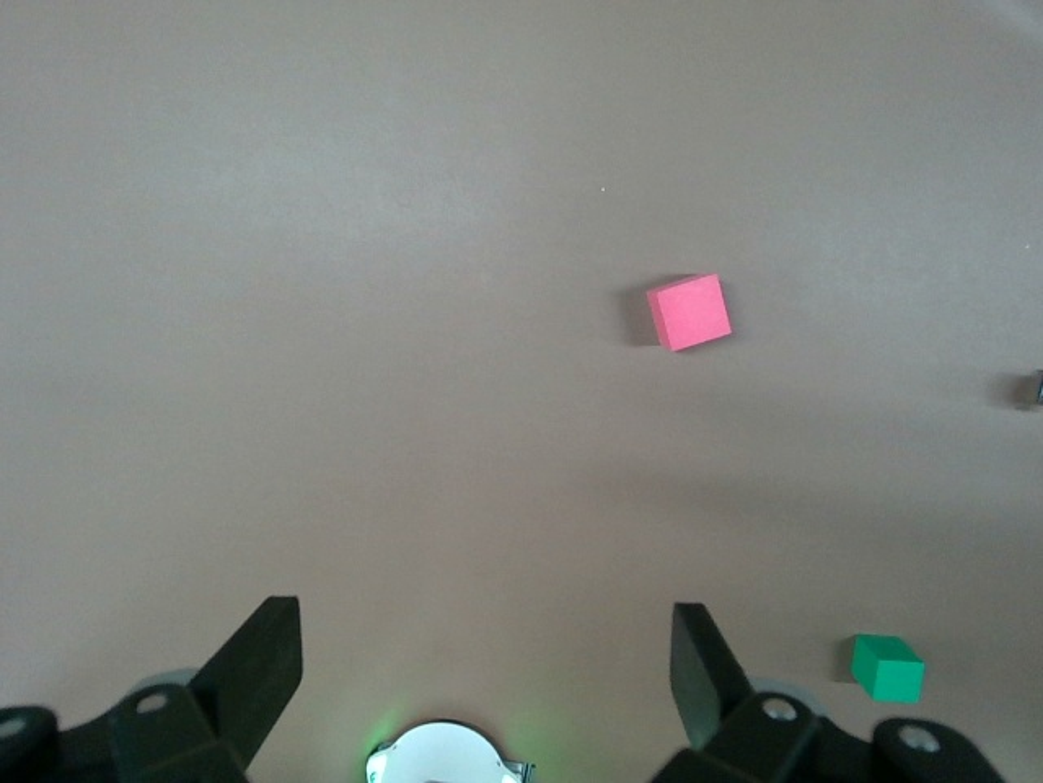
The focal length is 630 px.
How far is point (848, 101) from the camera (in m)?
0.617
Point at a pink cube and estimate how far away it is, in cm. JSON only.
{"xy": [690, 310], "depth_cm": 60.6}
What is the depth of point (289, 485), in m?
0.715
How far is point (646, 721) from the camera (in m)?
0.754
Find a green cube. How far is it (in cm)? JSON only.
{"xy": [885, 664], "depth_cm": 67.5}
